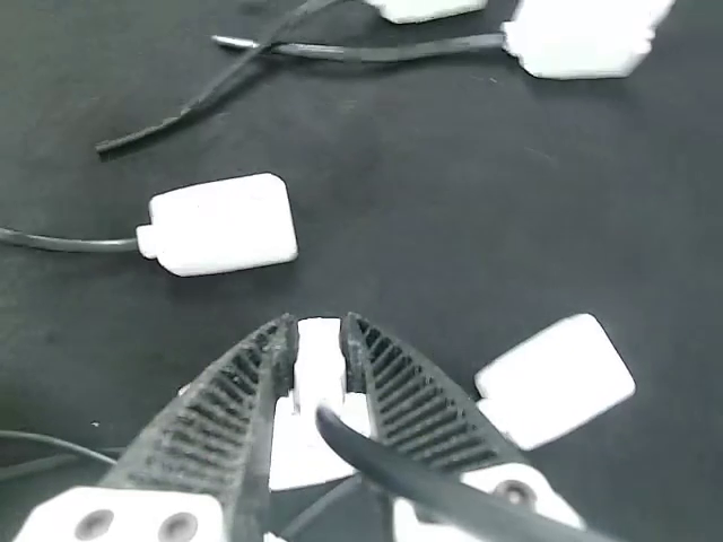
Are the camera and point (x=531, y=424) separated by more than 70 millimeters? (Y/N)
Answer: Y
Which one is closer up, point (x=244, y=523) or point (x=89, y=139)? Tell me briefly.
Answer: Of point (x=244, y=523) and point (x=89, y=139), the camera is closer to point (x=244, y=523).
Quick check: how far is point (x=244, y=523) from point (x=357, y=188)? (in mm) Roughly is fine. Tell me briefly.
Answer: As the crow flies, point (x=244, y=523) to point (x=357, y=188) is 156 millimeters.
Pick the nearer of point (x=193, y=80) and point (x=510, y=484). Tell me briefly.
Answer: In the depth comparison of point (x=193, y=80) and point (x=510, y=484), the closer one is point (x=510, y=484).
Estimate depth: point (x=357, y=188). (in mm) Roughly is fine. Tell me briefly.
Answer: Point (x=357, y=188) lies at roughly 216 millimeters from the camera.
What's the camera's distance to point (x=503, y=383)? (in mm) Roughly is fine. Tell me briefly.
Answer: The camera is separated from point (x=503, y=383) by 186 millimeters.
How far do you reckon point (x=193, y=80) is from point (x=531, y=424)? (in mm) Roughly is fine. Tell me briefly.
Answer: The estimated distance from point (x=531, y=424) to point (x=193, y=80) is 193 millimeters.
